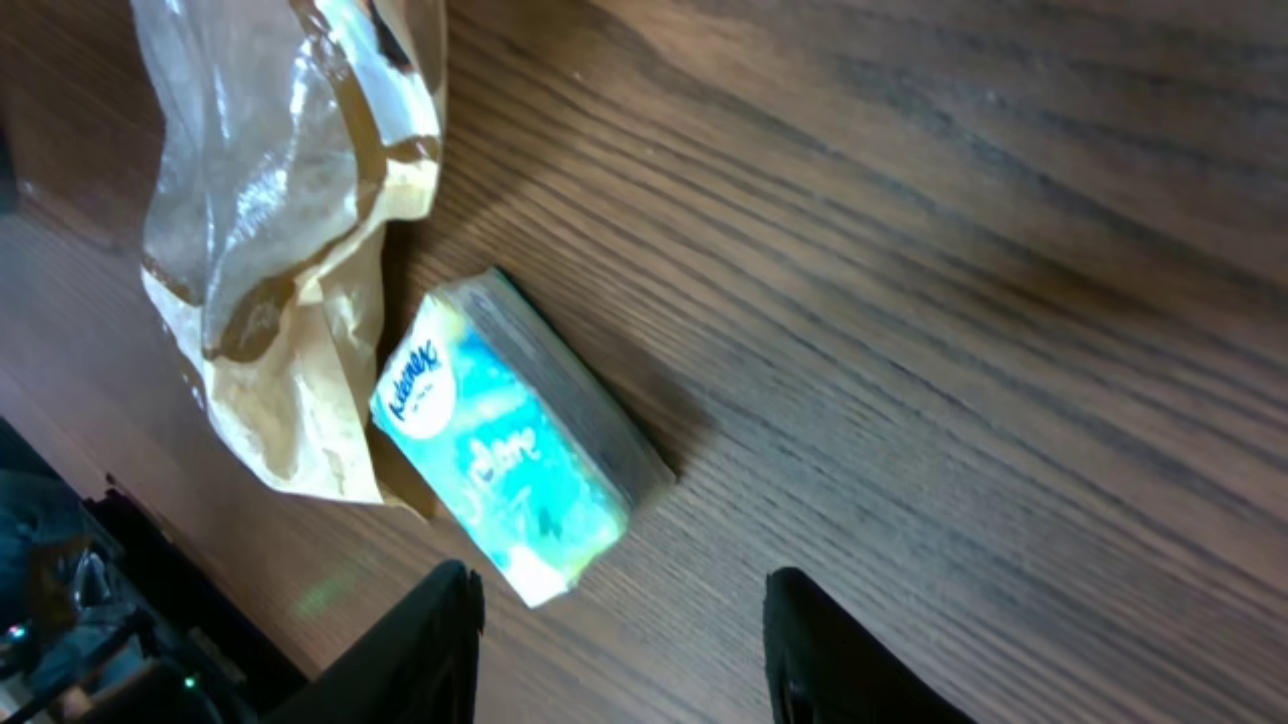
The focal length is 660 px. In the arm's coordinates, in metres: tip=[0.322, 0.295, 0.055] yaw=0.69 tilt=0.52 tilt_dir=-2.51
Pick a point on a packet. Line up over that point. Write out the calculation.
Packet: pixel (534, 459)
Where the gripper would land: (780, 421)
Offset right in the image: about -0.050 m
Offset up in the image: about -0.012 m
Image right, in the arm's axes = (cos(yaw), sin(yaw)) = (cos(0.69), sin(0.69)) = (0.771, 0.637)
Image up, in the arm's axes = (-sin(yaw), cos(yaw)) = (-0.637, 0.771)
Move = offset right * image right + offset up * image up = -0.050 * (0.771, 0.637) + (-0.012) * (-0.637, 0.771) = (-0.031, -0.041) m
Goal = tip + move = (0.322, 0.295) + (-0.031, -0.041) = (0.291, 0.254) m
Length of the move = sqrt((-0.031)^2 + (-0.041)^2) = 0.051 m
Lined up before the move (within 0.02 m)? 0.051 >= 0.02, so no
